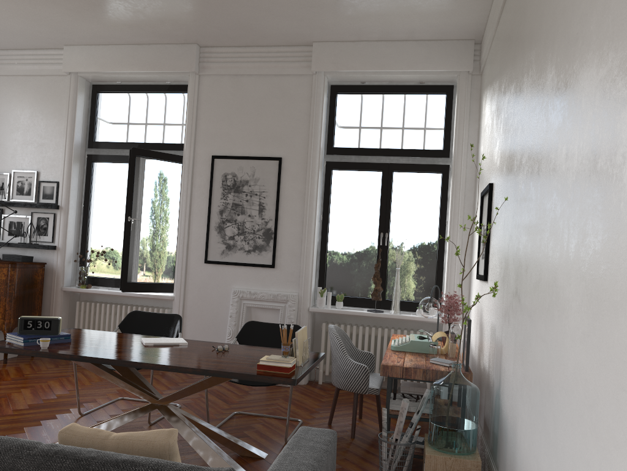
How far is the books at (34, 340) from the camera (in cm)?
394.0
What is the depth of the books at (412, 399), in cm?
409.4
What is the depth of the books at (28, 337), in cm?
394.0
